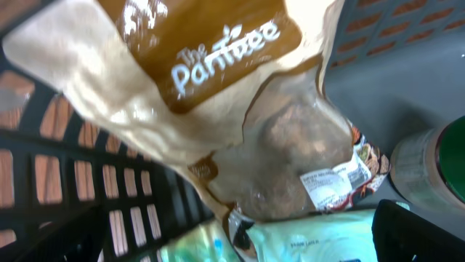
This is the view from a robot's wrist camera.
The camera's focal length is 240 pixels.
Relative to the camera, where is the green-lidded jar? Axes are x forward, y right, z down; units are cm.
(16.2, 13.6, 1.6)
